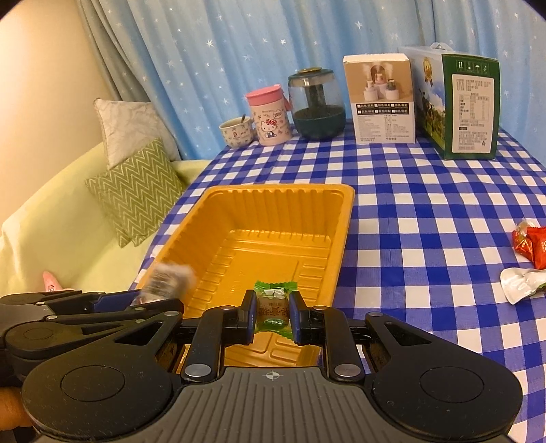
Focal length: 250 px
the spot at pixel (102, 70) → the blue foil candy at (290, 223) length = not in view
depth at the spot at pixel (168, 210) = 114.9 cm
